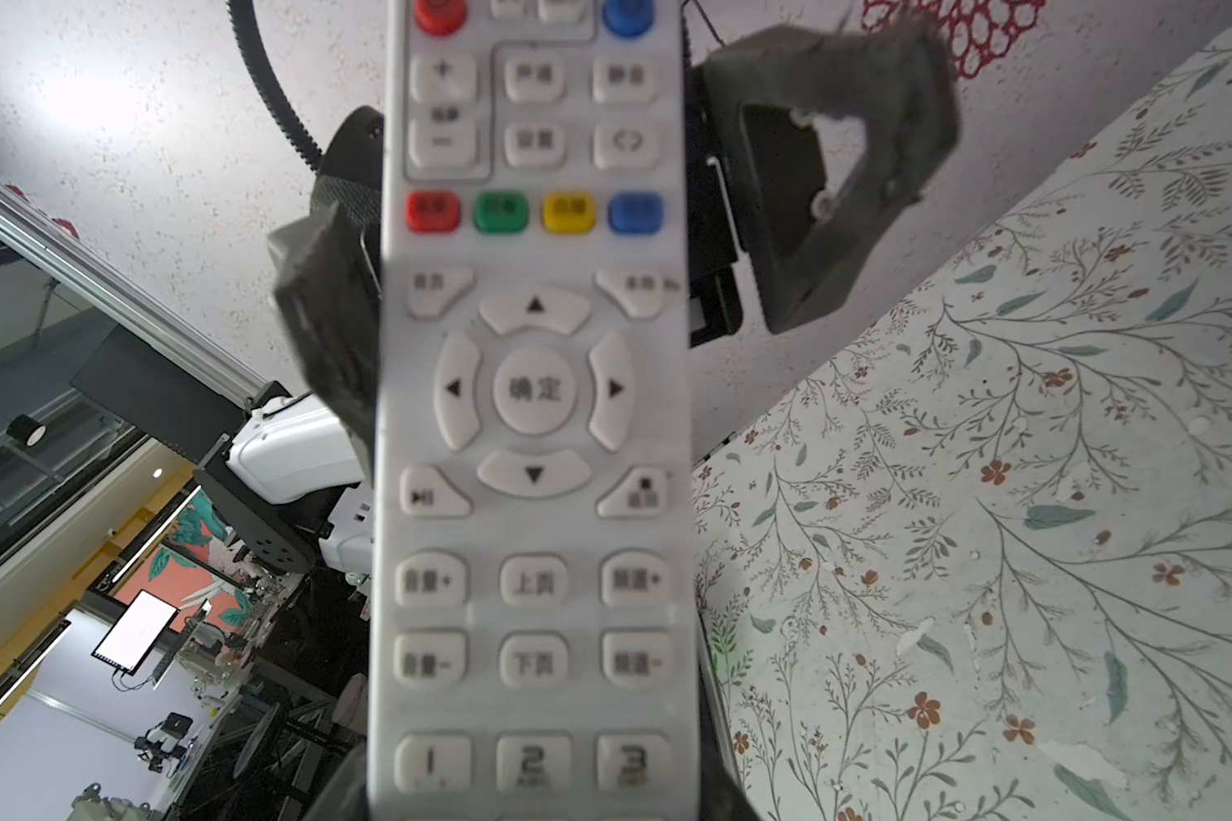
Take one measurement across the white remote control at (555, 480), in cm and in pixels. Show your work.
Real span ≈ 4.6 cm
Endpoints: (376, 480), (689, 480)
Span in pixels = 689 - 376 = 313 px
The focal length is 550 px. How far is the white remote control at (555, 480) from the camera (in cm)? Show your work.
Distance = focal length * real span / span in pixels = 550 * 4.6 / 313 = 8.1 cm
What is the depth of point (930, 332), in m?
0.492
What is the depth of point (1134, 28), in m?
0.498
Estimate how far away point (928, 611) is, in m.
0.361
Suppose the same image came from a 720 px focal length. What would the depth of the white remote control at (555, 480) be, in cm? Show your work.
Distance = focal length * real span / span in pixels = 720 * 4.6 / 313 = 10.6 cm
